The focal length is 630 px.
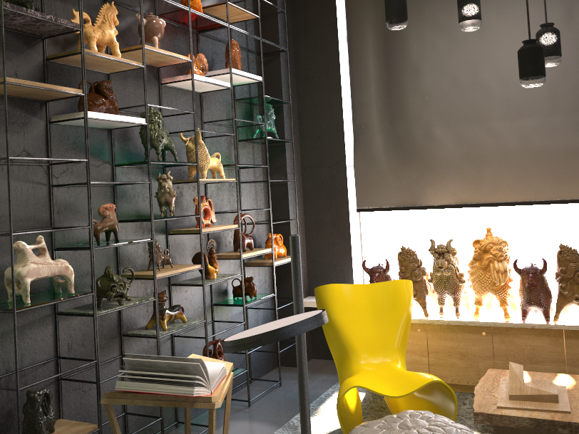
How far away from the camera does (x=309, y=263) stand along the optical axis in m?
5.75

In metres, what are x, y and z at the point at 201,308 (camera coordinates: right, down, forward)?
(-0.63, 0.65, 4.53)

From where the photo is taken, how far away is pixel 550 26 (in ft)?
11.2

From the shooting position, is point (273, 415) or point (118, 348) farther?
point (273, 415)

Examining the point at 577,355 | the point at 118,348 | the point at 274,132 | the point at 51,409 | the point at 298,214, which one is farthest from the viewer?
the point at 298,214

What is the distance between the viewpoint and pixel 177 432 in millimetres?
4152

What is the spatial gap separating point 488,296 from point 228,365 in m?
2.24

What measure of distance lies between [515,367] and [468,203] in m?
1.70

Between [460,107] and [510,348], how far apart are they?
6.22ft

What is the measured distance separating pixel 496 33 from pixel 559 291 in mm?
2044

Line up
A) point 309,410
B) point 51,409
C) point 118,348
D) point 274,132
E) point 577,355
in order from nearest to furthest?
point 309,410, point 51,409, point 118,348, point 577,355, point 274,132

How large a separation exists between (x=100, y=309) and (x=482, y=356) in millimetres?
2695

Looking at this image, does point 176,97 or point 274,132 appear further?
point 274,132

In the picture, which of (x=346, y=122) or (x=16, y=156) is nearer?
(x=16, y=156)

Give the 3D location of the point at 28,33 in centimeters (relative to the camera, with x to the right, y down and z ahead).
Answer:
(-135, -95, 316)

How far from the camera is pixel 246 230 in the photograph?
16.1 ft

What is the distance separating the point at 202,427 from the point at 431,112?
299 centimetres

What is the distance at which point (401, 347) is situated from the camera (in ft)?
13.6

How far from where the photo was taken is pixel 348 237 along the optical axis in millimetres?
5579

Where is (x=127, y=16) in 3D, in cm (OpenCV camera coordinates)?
(-102, -126, 387)

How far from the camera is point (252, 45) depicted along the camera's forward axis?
17.6 feet

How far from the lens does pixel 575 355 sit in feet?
14.1

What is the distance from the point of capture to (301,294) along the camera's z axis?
1.19 metres
